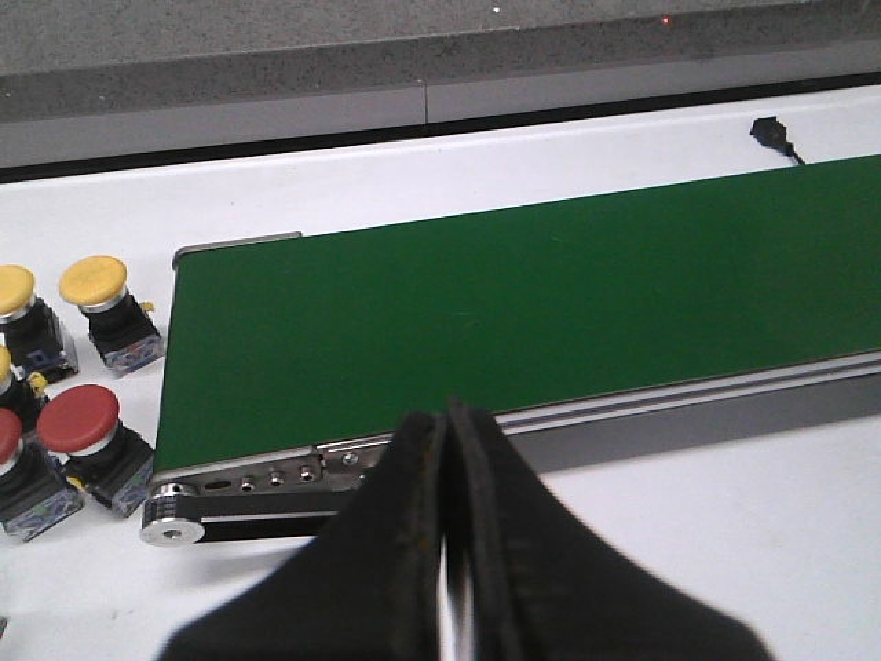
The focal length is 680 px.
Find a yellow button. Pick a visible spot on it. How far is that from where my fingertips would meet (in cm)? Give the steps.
Where the fingertips would meet: pixel (439, 495), depth ≈ 11.6 cm
Yellow button: pixel (92, 281), depth ≈ 39.9 cm
Forward = object depth - fingertip depth = 39.9 - 11.6 = 28.3 cm
Right of the fingertips ≈ -20.3 cm
Down from the fingertips ≈ -4.5 cm
Distance = √(forward² + right² + down²) = √(28.3² + (-20.3)² + (-4.5)²) = 35.1 cm
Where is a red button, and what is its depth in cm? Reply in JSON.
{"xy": [80, 416], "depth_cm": 33.8}
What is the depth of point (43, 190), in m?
0.569
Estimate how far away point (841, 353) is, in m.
0.360
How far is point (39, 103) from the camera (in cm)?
53.3
